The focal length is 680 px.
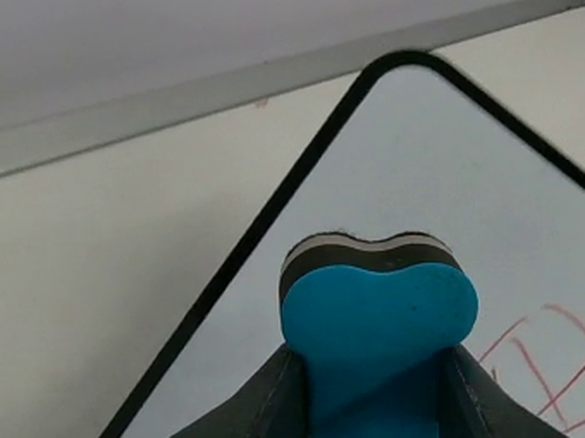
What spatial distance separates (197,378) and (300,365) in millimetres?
104

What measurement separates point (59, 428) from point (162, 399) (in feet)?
0.204

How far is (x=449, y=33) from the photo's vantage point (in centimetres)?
52.4

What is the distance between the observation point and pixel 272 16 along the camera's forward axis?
40.7 centimetres

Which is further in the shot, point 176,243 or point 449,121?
point 176,243

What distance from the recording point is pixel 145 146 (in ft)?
1.179

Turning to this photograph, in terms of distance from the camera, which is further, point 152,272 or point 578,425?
point 152,272

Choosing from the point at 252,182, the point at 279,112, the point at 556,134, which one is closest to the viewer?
the point at 252,182

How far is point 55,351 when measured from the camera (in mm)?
281

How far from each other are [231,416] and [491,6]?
1.791 feet

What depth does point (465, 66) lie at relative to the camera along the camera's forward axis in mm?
503

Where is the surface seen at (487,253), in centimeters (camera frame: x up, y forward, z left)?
(-1.2, 22.6, -6.7)

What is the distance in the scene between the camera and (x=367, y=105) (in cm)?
22.7

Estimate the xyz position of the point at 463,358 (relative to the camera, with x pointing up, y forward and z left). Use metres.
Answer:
(-0.027, 0.128, -0.033)

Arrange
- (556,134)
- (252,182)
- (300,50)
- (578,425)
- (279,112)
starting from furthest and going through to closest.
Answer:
(556,134), (300,50), (279,112), (252,182), (578,425)

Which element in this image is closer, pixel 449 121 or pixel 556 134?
pixel 449 121

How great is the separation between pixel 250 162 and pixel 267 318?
0.163 meters

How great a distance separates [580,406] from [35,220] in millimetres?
240

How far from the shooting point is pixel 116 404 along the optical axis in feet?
0.909

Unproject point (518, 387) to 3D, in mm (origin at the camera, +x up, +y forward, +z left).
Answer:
(-59, 225, -79)

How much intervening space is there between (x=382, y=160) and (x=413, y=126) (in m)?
0.016

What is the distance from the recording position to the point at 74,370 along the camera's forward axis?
0.279 metres

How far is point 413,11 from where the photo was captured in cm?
49.6
